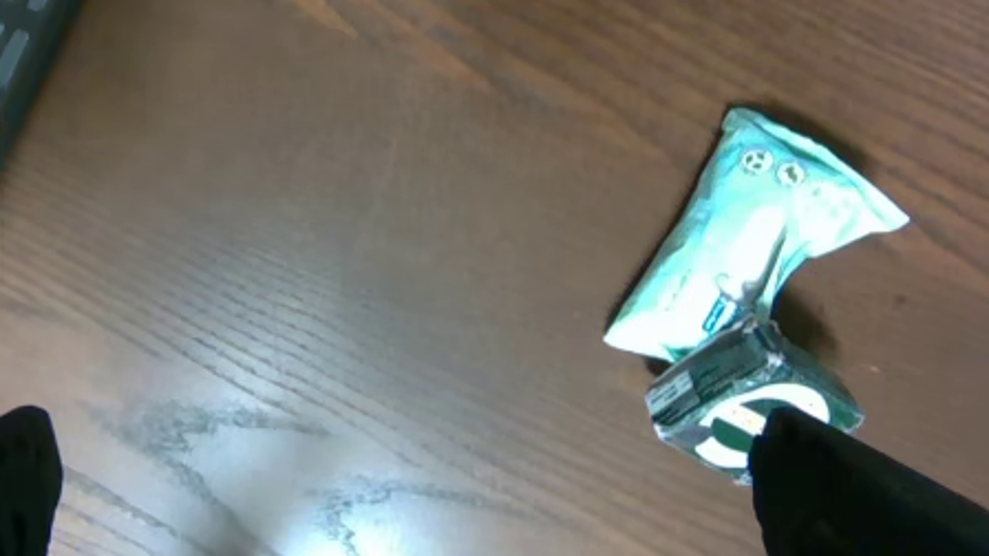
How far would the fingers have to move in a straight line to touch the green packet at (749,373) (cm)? Roughly 24.4 cm.
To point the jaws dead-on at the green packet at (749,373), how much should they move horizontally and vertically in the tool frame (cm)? 14.3 cm right; 11.9 cm down.
